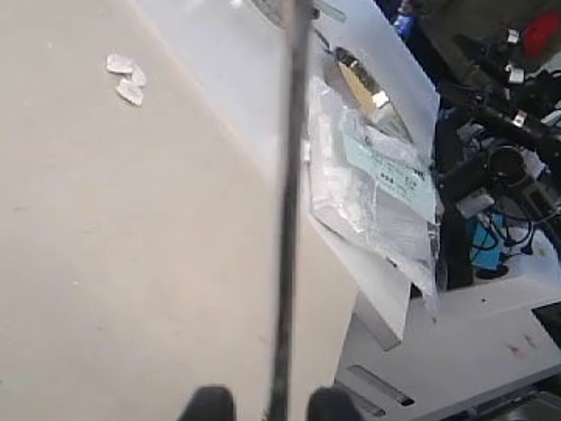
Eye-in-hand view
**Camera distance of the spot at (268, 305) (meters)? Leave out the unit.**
0.695

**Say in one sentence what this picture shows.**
A blurry, thin dark rod runs down the middle of the view in front of a beige tabletop with a few small whitish pieces on it, beside a white surface holding a clear plastic bag.

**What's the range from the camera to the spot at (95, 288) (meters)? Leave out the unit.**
0.518

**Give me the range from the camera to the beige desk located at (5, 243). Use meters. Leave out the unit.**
0.475

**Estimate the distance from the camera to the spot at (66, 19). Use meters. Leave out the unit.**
0.711

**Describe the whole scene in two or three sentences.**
A beige tabletop fills the left side, with a small cluster of whitish pieces near the top. A thin, blurred dark rod crosses the view from top to bottom, between two dark gripper tips at the bottom edge. To the right are a white surface with a clear plastic bag that has a pale label, and a jumble of black equipment and cables.

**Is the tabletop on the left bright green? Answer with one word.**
No

